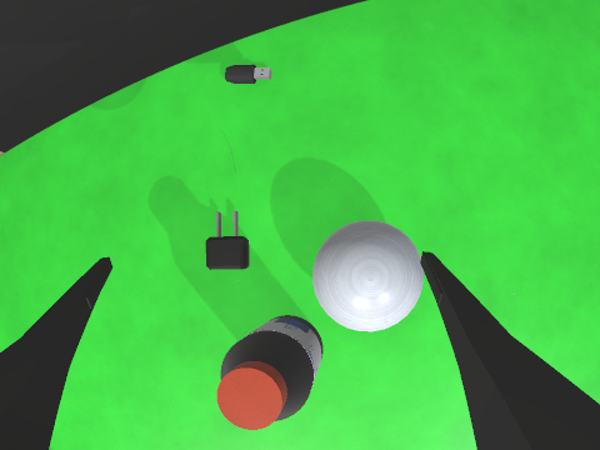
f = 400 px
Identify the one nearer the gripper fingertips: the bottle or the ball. The bottle
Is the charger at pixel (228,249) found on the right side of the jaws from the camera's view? No
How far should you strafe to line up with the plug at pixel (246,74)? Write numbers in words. Left: two centimetres
